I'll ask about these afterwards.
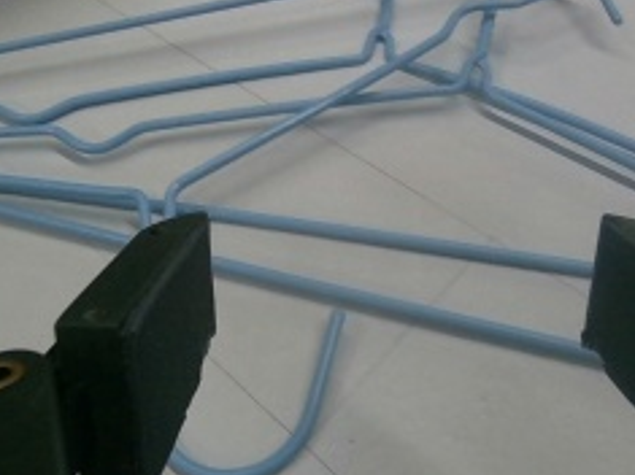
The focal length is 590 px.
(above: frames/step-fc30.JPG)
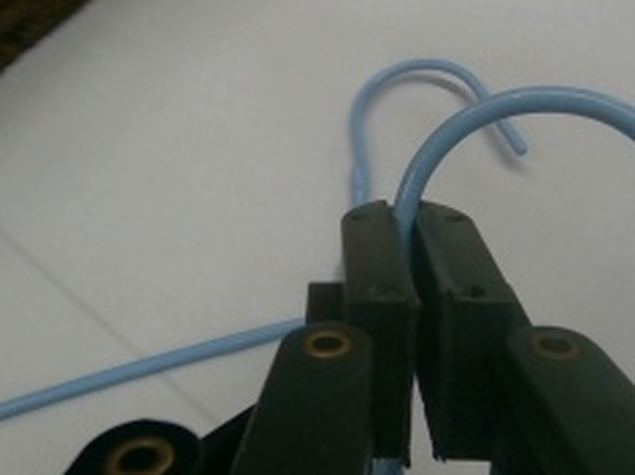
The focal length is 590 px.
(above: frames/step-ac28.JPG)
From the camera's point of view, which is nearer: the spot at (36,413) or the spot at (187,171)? spot at (36,413)
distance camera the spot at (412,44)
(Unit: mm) 231
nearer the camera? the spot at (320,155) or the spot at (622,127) spot at (622,127)
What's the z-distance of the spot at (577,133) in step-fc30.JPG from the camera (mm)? 224
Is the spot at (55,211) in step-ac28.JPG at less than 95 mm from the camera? No
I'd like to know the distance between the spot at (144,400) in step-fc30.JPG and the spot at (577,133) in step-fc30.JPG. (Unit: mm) 205
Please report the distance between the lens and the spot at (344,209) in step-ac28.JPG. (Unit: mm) 202
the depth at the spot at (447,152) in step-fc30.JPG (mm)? 225
